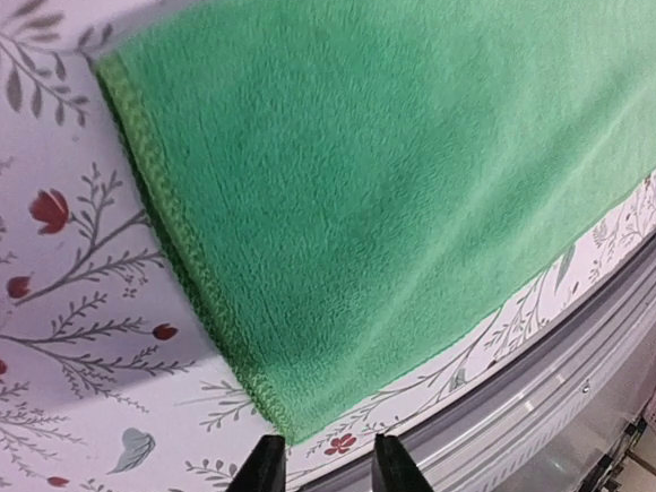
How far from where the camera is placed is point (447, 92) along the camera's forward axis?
120 mm

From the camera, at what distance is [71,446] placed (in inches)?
4.22

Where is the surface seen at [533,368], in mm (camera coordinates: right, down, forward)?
(144, 86, 235)

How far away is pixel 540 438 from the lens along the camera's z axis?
0.998 ft

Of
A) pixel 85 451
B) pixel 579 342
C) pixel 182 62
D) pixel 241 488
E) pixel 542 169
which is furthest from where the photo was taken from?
pixel 579 342

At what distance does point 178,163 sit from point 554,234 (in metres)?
0.189

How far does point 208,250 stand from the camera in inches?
4.19

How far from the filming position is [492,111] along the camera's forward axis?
13.1 centimetres

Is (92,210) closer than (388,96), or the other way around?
(92,210)

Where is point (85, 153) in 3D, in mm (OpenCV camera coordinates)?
(-63, -24, 84)

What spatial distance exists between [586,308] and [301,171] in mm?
259

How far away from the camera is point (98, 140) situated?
0.279 feet

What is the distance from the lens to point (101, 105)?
0.271 feet

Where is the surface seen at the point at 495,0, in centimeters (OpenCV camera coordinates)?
(6.4, -9.2, 11.6)

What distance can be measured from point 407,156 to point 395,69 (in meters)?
0.029

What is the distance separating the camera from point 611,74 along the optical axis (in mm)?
165

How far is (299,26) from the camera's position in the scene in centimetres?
9.4

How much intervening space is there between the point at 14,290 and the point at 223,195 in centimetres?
7.0

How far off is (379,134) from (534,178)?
0.087 meters

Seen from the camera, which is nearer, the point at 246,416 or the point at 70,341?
the point at 70,341

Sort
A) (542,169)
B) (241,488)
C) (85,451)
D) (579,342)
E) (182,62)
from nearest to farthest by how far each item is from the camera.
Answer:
(241,488) < (182,62) < (85,451) < (542,169) < (579,342)

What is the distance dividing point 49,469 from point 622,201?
367mm
